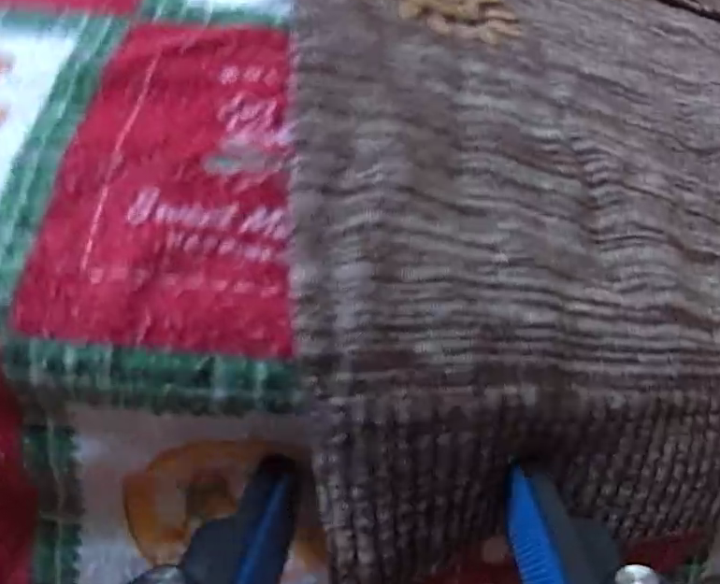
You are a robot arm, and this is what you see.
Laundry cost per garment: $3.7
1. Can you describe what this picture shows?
A gripper with two blue-and-black fingers is positioned over a brownish-gray ribbed knit fabric that lies on a red, white and green patchwork-patterned cloth.
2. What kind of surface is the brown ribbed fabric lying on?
It is lying on a colorful cloth with red and white patches and green plaid borders.
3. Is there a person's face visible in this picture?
No, there isn't.
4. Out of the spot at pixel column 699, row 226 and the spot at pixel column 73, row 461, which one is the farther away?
the spot at pixel column 699, row 226
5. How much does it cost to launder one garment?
It costs $3.7 per garment.
